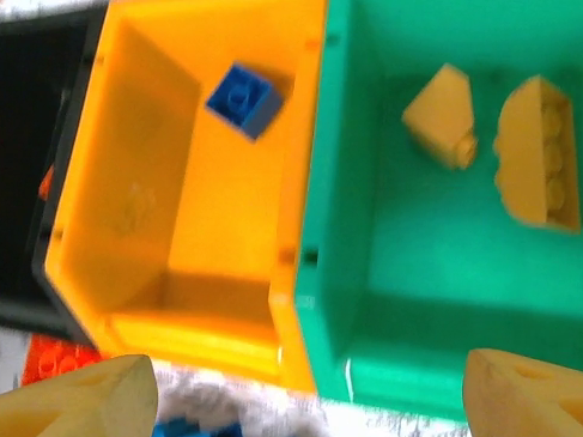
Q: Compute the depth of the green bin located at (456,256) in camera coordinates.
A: That's 22.4 centimetres.
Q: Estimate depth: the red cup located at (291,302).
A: The camera can't see the red cup from here.
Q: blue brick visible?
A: Yes.
